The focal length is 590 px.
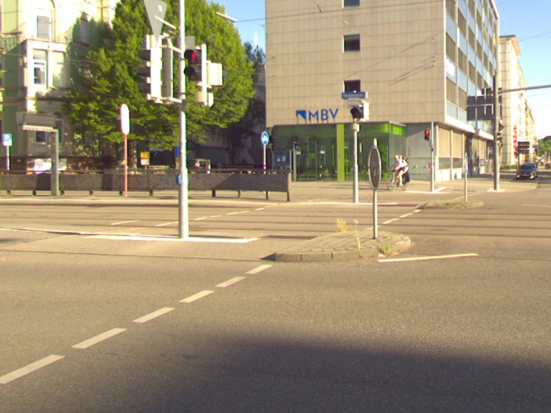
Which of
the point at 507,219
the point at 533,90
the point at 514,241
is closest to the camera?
the point at 514,241

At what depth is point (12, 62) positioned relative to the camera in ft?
141

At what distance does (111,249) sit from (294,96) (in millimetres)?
36232

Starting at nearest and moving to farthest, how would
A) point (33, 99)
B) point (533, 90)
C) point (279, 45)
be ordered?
point (533, 90) → point (33, 99) → point (279, 45)

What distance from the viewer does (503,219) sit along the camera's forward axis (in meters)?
13.7

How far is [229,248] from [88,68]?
42.1m

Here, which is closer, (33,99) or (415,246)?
(415,246)

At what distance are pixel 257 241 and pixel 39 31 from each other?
46311mm

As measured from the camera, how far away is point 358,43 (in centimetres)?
4217

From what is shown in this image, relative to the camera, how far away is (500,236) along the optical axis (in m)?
10.4

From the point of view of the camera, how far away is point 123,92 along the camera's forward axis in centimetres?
4018

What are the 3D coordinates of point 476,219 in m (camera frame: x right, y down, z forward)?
(4.83, 0.32, 13.69)

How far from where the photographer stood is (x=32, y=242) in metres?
11.1

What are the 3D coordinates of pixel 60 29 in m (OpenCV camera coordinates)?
(-15.50, -12.62, 44.09)

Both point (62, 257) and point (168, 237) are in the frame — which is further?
point (168, 237)

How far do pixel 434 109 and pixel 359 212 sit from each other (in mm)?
25862

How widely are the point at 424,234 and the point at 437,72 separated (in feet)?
103

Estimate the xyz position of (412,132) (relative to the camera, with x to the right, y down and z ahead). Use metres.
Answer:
(9.91, -5.19, 41.16)

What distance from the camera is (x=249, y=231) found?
12.7 meters

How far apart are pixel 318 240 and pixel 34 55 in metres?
39.2

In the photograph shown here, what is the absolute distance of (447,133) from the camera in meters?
46.3

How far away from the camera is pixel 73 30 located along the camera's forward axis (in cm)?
4545

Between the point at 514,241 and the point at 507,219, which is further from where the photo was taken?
the point at 507,219
